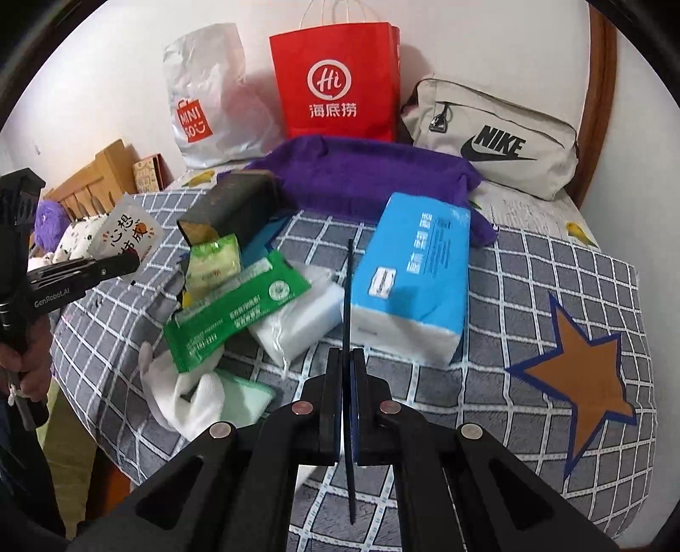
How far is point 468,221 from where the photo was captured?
22.9 centimetres

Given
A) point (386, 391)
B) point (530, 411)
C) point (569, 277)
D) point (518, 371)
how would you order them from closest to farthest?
point (386, 391) → point (530, 411) → point (518, 371) → point (569, 277)

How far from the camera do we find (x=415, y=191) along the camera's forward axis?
365 millimetres

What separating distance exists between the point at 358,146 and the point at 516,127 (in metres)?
0.30

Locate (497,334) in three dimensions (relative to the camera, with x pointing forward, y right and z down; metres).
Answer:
(0.212, 0.141, 0.042)

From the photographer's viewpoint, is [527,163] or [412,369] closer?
[412,369]

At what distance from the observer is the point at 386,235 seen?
0.725 ft

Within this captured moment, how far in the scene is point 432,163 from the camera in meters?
0.40

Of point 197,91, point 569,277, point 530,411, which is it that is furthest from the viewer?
point 197,91

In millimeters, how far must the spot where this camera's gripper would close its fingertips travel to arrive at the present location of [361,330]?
70

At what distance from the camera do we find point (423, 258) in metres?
0.20

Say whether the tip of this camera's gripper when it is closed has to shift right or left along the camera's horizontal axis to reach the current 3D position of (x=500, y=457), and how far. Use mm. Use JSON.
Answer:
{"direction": "right", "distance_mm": 41}

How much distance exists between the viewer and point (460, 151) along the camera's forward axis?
0.38 meters

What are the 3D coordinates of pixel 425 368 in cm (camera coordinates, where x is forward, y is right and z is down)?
(19.7, 6.4, 6.4)

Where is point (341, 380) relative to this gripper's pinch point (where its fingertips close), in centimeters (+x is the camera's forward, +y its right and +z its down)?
(-3.4, -0.3, -0.2)

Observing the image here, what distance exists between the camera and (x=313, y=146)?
0.46m

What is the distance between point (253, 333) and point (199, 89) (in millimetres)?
485

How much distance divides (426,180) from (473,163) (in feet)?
0.33

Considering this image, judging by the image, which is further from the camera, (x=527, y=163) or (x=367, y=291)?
(x=527, y=163)

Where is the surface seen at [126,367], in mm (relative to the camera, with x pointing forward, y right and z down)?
(196, -233, 84)

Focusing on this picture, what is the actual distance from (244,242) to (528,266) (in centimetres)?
34.6

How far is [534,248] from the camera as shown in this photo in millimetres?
268

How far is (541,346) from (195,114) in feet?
2.15

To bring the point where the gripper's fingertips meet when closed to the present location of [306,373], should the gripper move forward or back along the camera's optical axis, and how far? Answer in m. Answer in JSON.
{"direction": "forward", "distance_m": 0.074}

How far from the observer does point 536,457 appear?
5.20 inches

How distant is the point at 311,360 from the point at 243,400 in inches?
2.56

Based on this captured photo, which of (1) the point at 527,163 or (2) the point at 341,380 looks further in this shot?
(1) the point at 527,163
